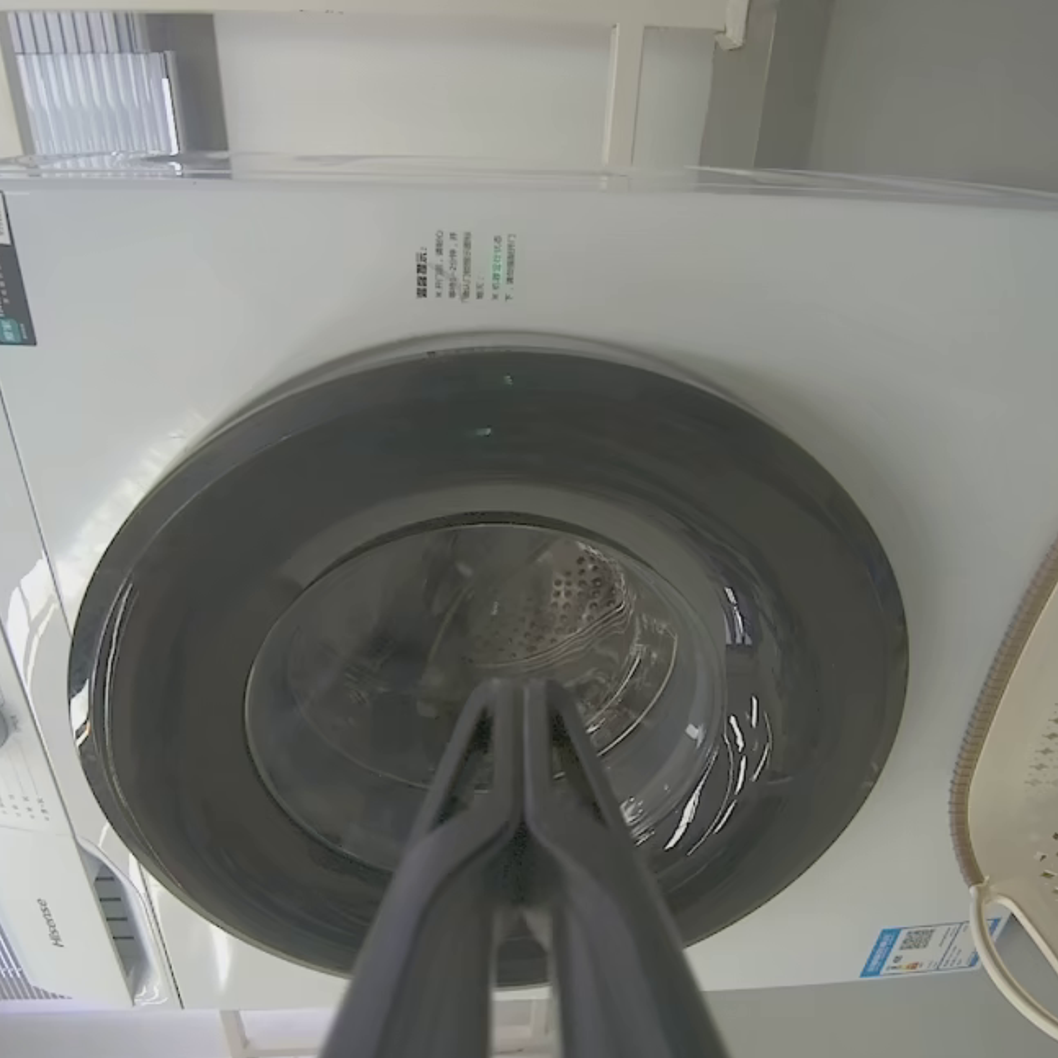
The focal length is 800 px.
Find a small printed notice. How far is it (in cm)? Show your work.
Location: (460, 259)
Endpoints: (414, 266), (515, 266)
Span in the image = 515 - 414 = 101 px
Real span ≈ 4.5 cm
Distance from the camera = focal length · real span / span in the image = 800 · 4.5 / 101 = 35.6 cm
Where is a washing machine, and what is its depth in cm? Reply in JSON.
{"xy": [322, 439], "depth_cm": 33.8}
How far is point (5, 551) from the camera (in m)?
0.413
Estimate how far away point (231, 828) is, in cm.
48.8
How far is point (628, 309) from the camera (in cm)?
36.8
